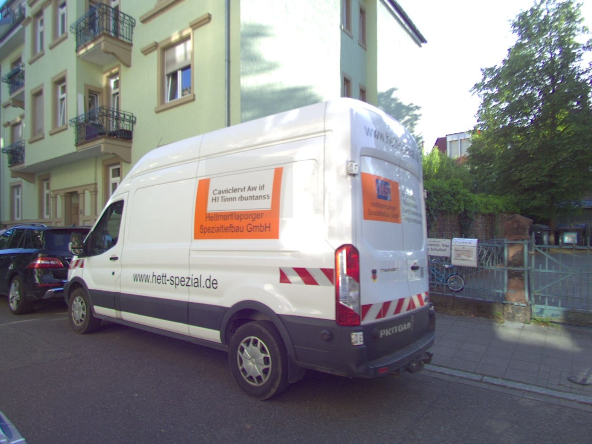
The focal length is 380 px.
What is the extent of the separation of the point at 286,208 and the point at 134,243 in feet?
8.10

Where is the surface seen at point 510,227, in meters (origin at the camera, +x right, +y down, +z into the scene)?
(3.37, 0.09, 6.02)

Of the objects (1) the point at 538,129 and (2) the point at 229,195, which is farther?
(1) the point at 538,129

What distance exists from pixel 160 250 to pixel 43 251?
3.95m

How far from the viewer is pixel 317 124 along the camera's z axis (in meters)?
3.28

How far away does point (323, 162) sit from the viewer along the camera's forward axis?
320cm

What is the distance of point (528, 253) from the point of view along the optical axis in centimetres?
590

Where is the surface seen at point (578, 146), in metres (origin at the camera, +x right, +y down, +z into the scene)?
(13.35, -3.46, 18.18)

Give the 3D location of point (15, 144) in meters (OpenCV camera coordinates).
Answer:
(-15.52, -4.16, 20.31)

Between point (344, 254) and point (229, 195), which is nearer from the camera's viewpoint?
point (344, 254)

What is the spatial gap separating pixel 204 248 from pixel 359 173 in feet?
5.99

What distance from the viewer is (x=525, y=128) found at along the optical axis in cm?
2189

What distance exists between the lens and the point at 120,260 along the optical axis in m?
4.93

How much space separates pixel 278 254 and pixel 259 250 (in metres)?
0.24

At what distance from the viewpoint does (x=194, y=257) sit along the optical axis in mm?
4004

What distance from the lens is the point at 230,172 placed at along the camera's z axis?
12.6 feet

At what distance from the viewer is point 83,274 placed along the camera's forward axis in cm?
557

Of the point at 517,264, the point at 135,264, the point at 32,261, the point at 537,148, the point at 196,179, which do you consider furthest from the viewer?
the point at 537,148

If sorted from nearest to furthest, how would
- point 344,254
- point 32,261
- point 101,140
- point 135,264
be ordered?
point 344,254, point 135,264, point 32,261, point 101,140

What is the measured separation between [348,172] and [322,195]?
0.29 m

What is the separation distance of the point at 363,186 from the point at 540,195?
823 inches

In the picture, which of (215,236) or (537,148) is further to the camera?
(537,148)

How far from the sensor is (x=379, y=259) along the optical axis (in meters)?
3.15
